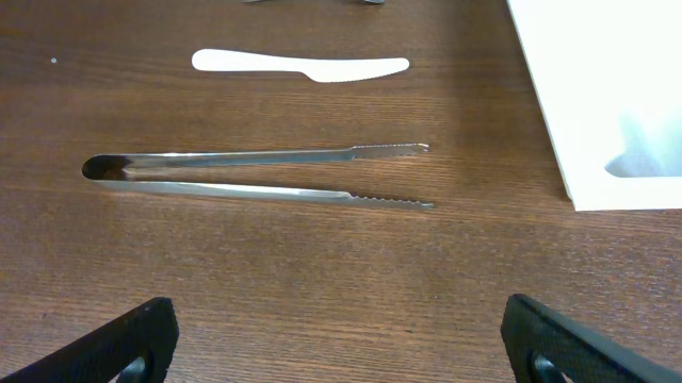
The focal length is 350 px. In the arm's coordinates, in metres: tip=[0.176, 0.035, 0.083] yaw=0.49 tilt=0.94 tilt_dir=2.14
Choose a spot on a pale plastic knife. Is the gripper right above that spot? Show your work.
Pale plastic knife: pixel (211, 60)
Going straight down, the gripper lands at: (358, 341)
Offset right in the image ≈ -0.120 m
Offset up in the image ≈ 0.215 m
Image right, in the arm's axes = (cos(yaw), sin(yaw)) = (cos(0.49), sin(0.49)) = (0.882, 0.471)
Image up, in the arm's axes = (-sin(yaw), cos(yaw)) = (-0.471, 0.882)
Move = offset right * image right + offset up * image up = -0.120 * (0.882, 0.471) + 0.215 * (-0.471, 0.882) = (-0.207, 0.133) m
Target = tip + move = (0.176, 0.035) + (-0.207, 0.133) = (-0.031, 0.168) m
Length of the move = sqrt((-0.207)^2 + 0.133^2) = 0.246 m
Lined up (within 0.02 m)? 0.246 >= 0.02, so no
